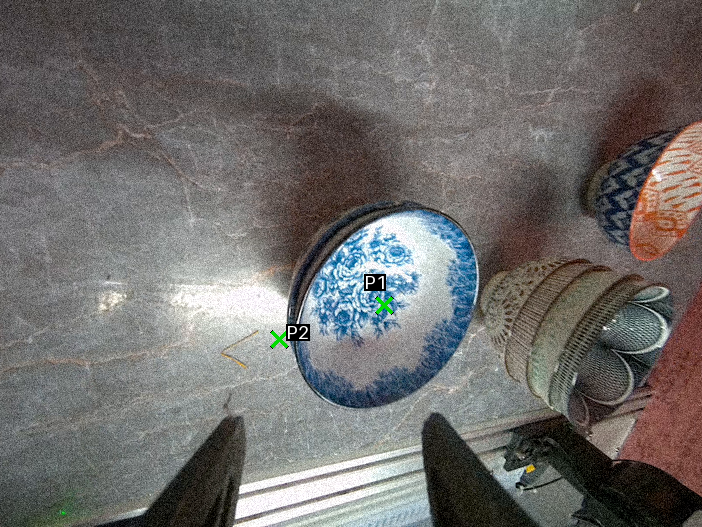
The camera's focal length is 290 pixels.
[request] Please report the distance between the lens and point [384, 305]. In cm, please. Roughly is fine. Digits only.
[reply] 22
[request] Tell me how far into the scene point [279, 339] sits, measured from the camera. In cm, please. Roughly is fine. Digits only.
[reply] 23
